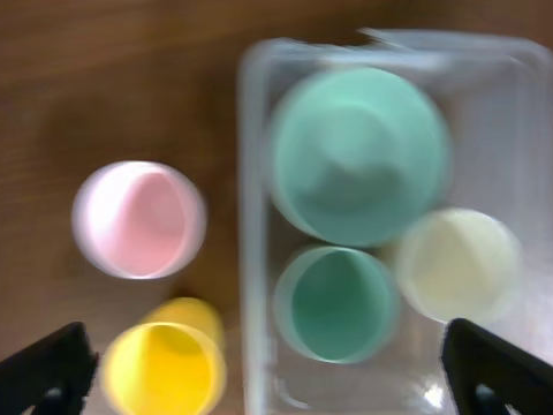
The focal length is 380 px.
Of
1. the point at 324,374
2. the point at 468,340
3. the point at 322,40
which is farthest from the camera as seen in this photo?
the point at 324,374

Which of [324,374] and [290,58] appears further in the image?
[324,374]

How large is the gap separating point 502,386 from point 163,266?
0.217 m

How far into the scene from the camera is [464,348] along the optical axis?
0.284 feet

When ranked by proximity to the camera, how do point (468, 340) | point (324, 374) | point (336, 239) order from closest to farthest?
1. point (468, 340)
2. point (336, 239)
3. point (324, 374)

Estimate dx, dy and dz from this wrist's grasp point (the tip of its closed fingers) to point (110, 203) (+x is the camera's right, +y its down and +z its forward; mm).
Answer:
(-113, -37, 162)

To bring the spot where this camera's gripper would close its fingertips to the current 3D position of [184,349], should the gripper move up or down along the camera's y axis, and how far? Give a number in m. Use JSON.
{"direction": "down", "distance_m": 0.095}

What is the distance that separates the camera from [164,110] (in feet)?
1.048

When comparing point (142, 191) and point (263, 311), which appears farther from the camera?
point (263, 311)

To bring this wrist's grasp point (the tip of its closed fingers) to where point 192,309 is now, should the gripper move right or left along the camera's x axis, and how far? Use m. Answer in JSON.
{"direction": "left", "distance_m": 0.065}

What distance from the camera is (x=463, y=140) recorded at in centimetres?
32.4

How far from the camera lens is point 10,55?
0.314 meters

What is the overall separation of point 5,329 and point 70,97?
21.9 centimetres

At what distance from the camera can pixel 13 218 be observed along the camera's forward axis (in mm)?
327

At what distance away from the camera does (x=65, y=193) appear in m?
0.325

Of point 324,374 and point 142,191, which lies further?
point 324,374

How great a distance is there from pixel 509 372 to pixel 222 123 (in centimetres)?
28.5

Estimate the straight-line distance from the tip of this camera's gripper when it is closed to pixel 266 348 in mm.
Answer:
262

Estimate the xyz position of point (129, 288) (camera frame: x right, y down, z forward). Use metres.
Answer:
(-0.132, 0.073, 0.333)

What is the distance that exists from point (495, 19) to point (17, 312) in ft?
1.616

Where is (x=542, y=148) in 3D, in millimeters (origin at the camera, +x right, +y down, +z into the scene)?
(231, -52, 325)

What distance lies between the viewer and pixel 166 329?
0.336 m

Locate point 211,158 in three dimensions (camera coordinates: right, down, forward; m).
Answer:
(-0.056, -0.042, 0.324)

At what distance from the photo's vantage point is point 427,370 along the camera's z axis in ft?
1.123

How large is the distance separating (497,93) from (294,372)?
0.997 ft

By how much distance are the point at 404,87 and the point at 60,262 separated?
317 millimetres

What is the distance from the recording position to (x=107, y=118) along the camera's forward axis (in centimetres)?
32.0
